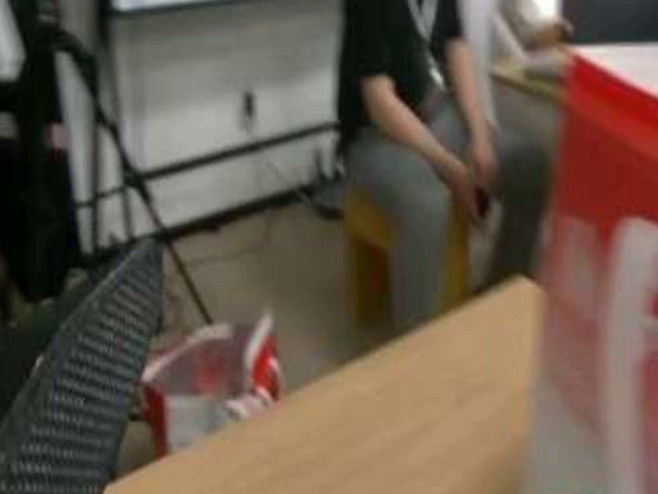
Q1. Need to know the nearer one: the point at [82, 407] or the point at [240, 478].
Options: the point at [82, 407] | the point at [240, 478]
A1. the point at [82, 407]

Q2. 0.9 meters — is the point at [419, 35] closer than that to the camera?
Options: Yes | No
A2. No

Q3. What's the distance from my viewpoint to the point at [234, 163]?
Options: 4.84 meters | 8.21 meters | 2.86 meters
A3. 2.86 meters

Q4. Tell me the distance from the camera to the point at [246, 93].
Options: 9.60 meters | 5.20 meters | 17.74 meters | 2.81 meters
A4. 2.81 meters

